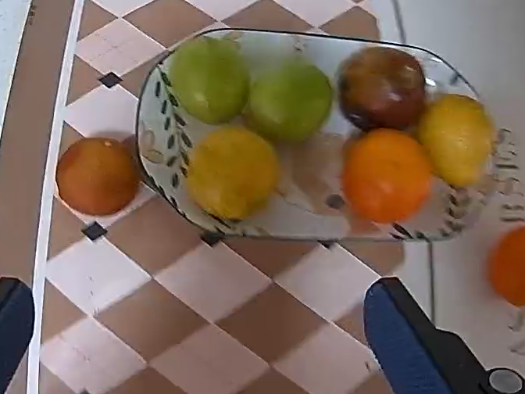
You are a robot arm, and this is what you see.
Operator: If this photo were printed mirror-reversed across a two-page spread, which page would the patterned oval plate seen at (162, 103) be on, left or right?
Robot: Right.
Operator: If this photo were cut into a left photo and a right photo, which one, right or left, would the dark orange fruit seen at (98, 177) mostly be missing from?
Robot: Right.
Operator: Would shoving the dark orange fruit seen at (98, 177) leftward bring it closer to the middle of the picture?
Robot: No.
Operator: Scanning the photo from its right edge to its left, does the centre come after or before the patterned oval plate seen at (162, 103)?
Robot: Before.
